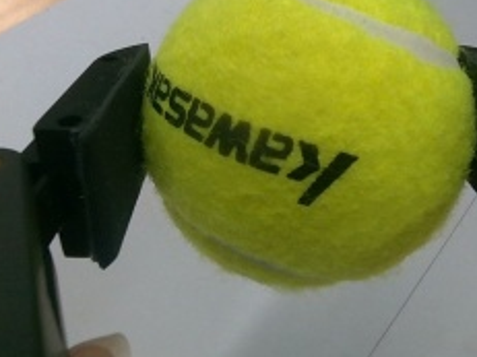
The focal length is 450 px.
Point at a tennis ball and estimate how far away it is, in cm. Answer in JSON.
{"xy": [310, 128], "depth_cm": 7.8}
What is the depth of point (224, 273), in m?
0.21
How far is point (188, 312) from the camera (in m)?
0.20
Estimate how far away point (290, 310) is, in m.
0.20
